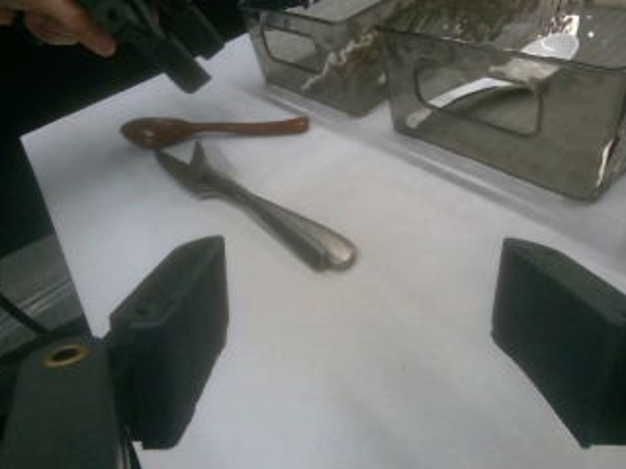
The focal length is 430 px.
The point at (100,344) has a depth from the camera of 7 centimetres.
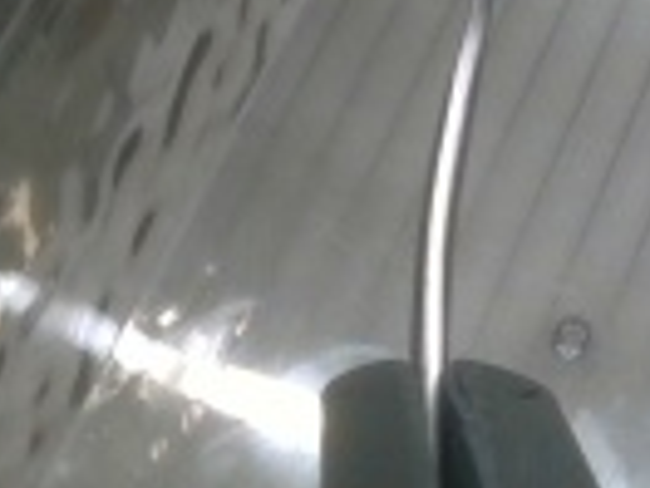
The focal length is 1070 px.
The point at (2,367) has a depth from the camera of 16 centimetres.
